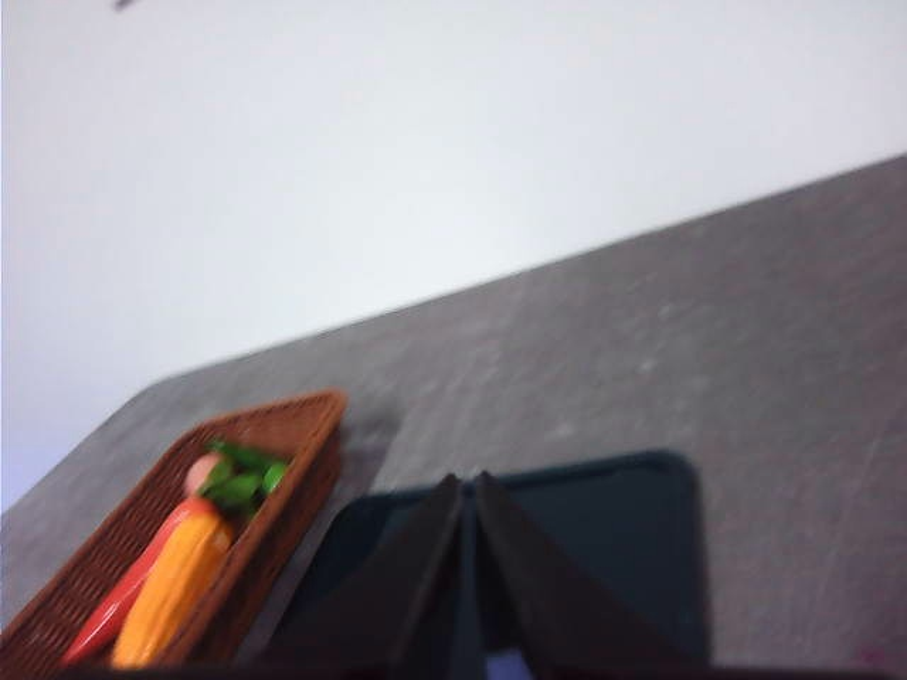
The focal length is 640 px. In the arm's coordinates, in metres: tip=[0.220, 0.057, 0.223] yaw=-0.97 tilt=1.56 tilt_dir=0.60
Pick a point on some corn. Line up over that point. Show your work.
Corn: at (173, 591)
Spot straight below the gripper: below the image
Error right in the image ≈ -0.279 m
Error up in the image ≈ 0.231 m
Image right, in the arm's axes = (cos(yaw), sin(yaw)) = (cos(-0.97), sin(-0.97)) = (0.565, -0.825)
Image up, in the arm's axes = (-sin(yaw), cos(yaw)) = (0.825, 0.565)
Move = error right · image right + error up · image up = -0.279 · (0.565, -0.825) + 0.231 · (0.825, 0.565) = (0.033, 0.361) m
Goal = tip + move = (0.220, 0.057) + (0.033, 0.361) = (0.253, 0.418) m
Distance to move = √(0.033² + 0.361²) = 0.363 m
Lined up before moving (within 0.02 m)? 0.363 ≥ 0.02, so no
